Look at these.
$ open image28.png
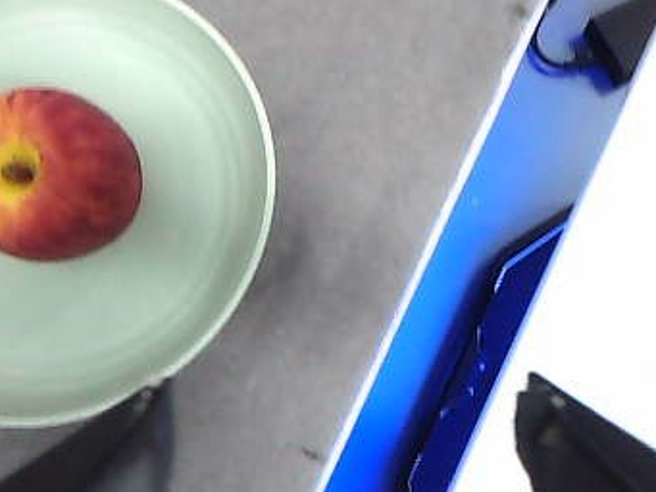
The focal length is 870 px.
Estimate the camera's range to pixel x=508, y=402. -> 14.1 inches.
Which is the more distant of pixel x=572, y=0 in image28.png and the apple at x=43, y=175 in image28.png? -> Pixel x=572, y=0 in image28.png.
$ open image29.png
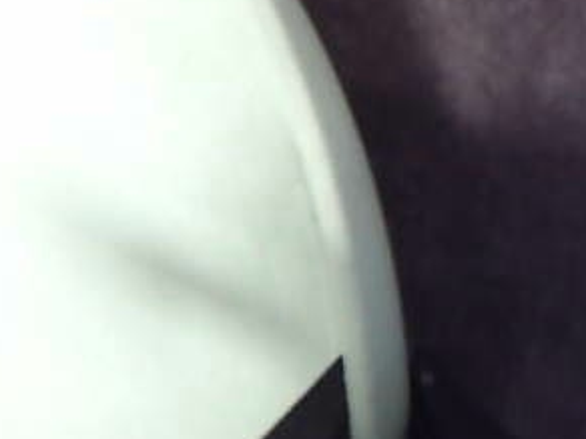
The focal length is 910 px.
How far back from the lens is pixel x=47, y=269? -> 7.7 inches.
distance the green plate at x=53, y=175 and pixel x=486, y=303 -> 3.8 inches.
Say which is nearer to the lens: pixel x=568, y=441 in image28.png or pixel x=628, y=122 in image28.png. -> Pixel x=568, y=441 in image28.png.
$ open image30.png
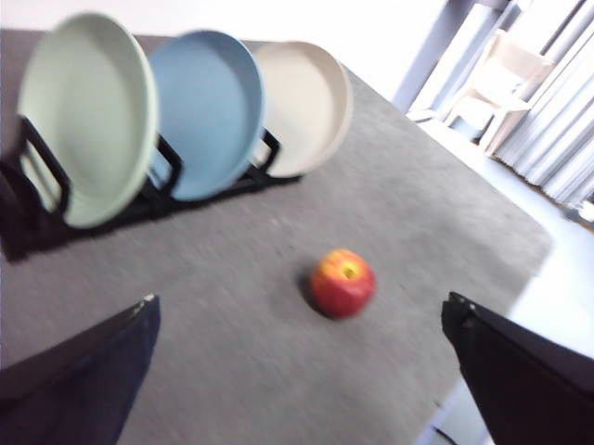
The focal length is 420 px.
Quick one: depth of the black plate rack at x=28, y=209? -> 16.3 inches.
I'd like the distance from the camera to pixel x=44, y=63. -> 17.5 inches.
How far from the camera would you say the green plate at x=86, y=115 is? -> 17.4 inches.
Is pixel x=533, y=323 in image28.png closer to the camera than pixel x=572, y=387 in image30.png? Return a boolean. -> False
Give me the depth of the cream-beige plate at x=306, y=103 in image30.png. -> 24.7 inches.
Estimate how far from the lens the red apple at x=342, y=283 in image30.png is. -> 18.1 inches.
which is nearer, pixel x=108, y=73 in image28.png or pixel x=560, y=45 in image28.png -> Pixel x=108, y=73 in image28.png.
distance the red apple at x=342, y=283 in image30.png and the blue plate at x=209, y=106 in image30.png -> 10.6 inches.
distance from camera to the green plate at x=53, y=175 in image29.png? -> 7.4 inches.
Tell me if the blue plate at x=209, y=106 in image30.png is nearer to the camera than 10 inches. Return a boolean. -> False
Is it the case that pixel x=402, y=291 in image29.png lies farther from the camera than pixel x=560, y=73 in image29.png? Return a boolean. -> True
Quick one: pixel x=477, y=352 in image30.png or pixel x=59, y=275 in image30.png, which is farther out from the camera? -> Pixel x=59, y=275 in image30.png.
